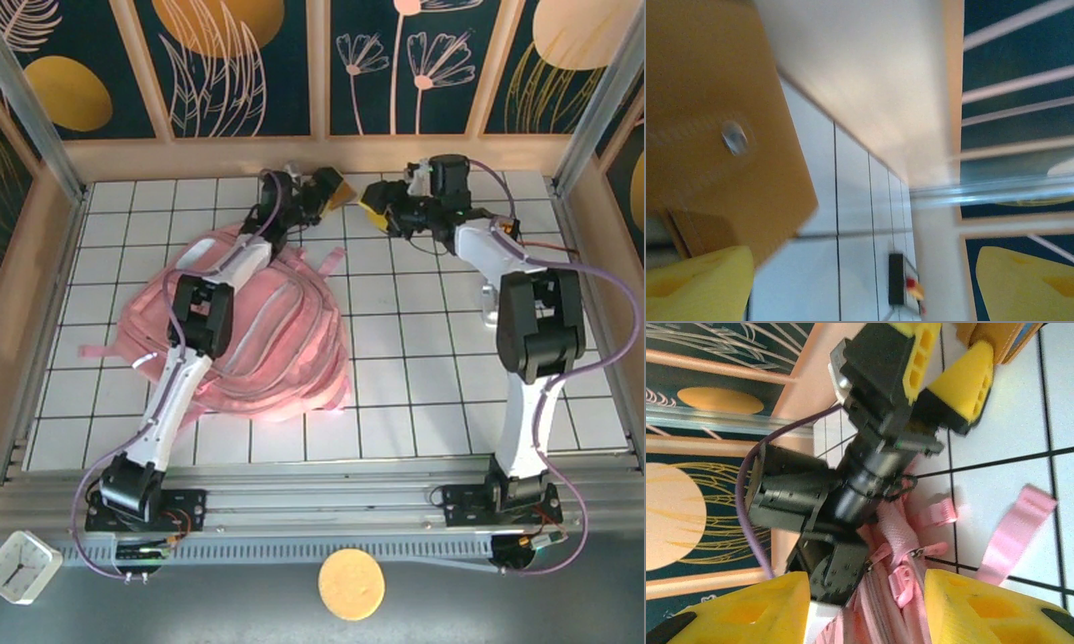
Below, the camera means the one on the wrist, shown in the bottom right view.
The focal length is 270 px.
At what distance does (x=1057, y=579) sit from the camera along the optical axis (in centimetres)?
19.3

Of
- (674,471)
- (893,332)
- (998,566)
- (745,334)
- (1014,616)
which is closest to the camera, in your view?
(1014,616)

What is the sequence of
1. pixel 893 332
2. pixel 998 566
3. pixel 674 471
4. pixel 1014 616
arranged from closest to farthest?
pixel 1014 616 < pixel 893 332 < pixel 998 566 < pixel 674 471

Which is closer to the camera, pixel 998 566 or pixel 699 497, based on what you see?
pixel 998 566

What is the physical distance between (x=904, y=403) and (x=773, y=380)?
16.98 inches

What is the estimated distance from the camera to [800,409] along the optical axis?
677 mm

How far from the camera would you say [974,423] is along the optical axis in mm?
249

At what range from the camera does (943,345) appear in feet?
0.96

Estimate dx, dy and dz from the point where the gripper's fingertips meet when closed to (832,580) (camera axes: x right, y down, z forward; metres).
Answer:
(-0.027, 0.053, 0.153)

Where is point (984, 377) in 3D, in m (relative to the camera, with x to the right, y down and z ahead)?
(0.106, -0.093, 0.224)

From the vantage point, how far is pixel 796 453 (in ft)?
0.80

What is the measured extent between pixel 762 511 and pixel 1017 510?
0.695 ft

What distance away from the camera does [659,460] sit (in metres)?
0.64

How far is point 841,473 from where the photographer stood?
0.24m

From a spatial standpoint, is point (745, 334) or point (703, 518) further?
point (703, 518)

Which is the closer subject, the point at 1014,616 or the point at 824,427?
the point at 1014,616

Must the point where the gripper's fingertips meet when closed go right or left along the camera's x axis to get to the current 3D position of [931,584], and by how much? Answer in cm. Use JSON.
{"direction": "right", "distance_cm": 2.1}

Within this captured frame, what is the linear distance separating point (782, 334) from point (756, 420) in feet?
1.27

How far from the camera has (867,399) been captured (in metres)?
0.19

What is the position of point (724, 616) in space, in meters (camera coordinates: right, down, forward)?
(-0.034, 0.033, 0.065)

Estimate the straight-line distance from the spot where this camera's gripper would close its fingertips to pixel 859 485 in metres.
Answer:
0.14

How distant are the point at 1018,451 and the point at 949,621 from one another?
196 mm

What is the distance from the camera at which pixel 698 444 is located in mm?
681

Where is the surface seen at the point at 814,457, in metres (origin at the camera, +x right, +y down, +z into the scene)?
(-0.043, -0.027, 0.251)

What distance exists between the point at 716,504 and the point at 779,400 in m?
0.32

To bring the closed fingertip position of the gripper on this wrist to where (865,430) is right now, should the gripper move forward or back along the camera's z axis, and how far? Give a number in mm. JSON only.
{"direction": "forward", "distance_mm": 99}

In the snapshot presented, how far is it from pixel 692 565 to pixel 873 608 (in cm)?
60.0
